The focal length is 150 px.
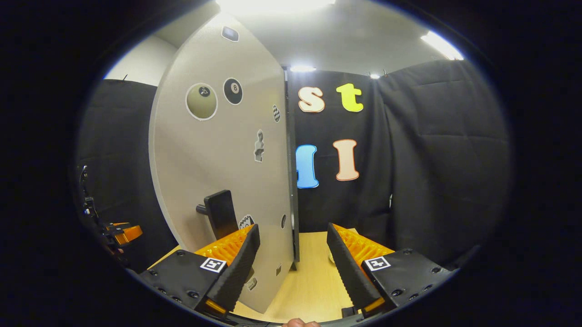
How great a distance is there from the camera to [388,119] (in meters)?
0.776

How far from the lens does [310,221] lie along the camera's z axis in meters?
0.837

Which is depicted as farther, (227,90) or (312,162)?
(312,162)

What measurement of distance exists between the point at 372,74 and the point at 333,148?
92.0cm

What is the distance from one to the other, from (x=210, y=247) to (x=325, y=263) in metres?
0.685

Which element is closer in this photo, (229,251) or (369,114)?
(229,251)

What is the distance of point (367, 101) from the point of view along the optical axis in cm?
87.0

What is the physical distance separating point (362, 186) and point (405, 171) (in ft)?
1.059

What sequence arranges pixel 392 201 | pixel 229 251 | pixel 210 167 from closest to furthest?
pixel 229 251, pixel 210 167, pixel 392 201

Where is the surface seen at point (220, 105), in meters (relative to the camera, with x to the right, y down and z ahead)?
(-0.093, -0.091, 0.157)

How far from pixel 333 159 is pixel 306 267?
0.700 m

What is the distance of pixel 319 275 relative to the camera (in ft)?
1.543

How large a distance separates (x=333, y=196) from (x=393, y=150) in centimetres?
51.9

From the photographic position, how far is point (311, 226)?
0.840 metres

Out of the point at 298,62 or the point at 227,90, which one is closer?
the point at 227,90

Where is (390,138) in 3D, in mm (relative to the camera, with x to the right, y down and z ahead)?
(648, -212, 771)

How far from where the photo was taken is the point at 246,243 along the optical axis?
0.106 meters

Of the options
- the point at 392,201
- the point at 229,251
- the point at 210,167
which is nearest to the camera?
the point at 229,251

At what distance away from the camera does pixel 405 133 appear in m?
0.649

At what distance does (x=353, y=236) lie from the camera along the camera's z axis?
110 mm

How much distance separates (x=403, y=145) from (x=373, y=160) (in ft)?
0.817

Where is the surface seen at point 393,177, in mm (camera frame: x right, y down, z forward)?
(629, 71, 734)

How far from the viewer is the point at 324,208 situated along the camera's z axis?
0.850m
